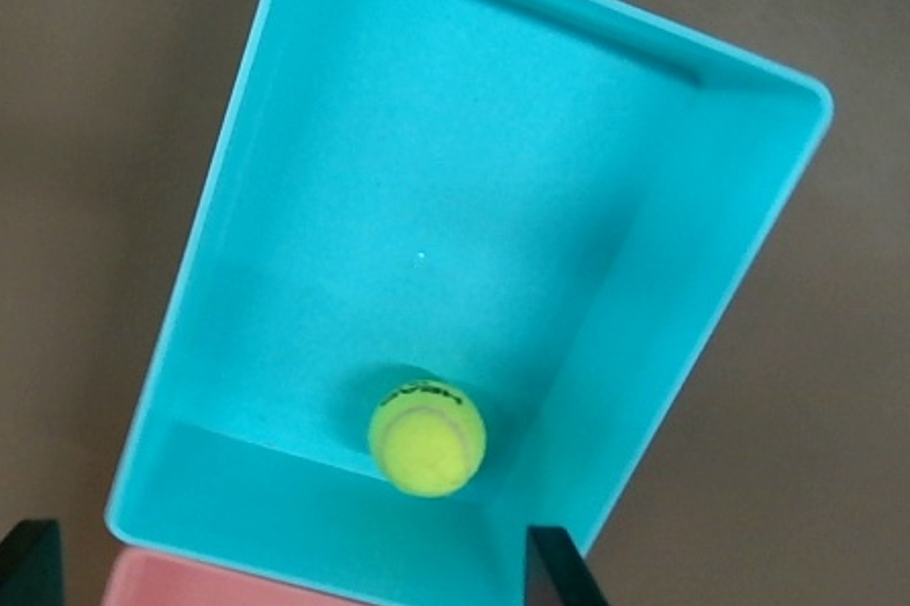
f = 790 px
> For moving the blue bin at pixel (498, 182) to the yellow-green tennis ball, state the direction in the image: up or down.
Down
> Does the yellow-green tennis ball measure under 4.9 in across?
Yep
